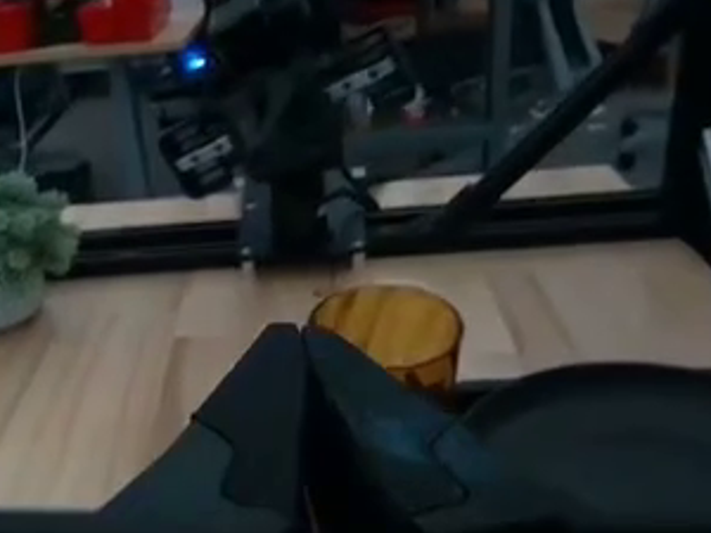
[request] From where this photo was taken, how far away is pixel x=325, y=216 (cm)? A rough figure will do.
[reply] approximately 76 cm
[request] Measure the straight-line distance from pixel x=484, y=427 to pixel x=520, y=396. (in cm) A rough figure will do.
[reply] approximately 4 cm
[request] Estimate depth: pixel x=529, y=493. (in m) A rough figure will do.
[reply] approximately 0.07 m
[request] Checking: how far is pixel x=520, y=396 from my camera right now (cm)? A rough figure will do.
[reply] approximately 52 cm
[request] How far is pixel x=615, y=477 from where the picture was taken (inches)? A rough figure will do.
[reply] approximately 19 in
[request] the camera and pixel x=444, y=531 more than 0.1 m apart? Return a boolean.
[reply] false
